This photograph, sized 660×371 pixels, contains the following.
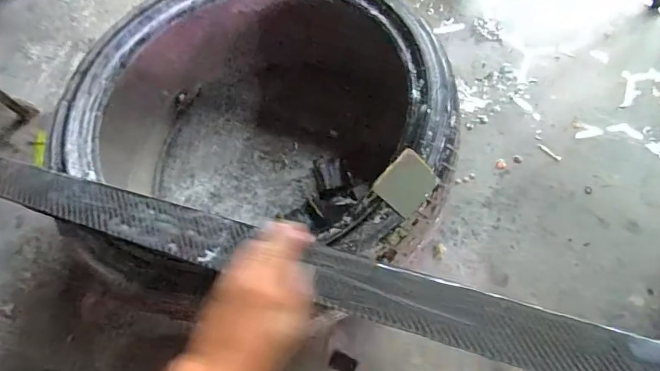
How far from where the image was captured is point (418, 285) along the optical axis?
0.483 metres

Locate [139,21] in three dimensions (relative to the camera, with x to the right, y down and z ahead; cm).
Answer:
(-30.1, -26.4, 76.4)

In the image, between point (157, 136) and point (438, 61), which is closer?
point (438, 61)

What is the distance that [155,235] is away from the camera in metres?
0.549

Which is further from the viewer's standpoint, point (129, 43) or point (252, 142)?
point (252, 142)

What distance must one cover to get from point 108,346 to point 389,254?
0.518 m

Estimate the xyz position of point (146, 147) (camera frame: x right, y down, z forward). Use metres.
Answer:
(-0.344, -0.074, 0.922)

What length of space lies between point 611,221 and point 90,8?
124.3 centimetres

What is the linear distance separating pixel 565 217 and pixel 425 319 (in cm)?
41.9

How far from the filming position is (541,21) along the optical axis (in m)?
0.951

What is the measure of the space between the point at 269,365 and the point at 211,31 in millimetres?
707

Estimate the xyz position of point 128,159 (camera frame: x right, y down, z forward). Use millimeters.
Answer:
(-372, -51, 912)

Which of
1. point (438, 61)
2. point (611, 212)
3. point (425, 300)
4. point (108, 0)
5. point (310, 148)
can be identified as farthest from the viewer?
point (108, 0)

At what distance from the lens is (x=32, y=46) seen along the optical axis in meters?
1.122

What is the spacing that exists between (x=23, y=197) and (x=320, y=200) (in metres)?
0.413

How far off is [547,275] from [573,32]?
1.815ft

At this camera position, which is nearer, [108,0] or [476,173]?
[476,173]

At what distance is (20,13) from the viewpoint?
46.79 inches

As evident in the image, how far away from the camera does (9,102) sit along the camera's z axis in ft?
3.293

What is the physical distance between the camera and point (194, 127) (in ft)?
3.094

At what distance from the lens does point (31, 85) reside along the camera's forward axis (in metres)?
1.091

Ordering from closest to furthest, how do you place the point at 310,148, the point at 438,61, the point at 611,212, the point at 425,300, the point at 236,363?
1. the point at 236,363
2. the point at 425,300
3. the point at 438,61
4. the point at 611,212
5. the point at 310,148

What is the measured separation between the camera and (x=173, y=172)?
0.909 meters
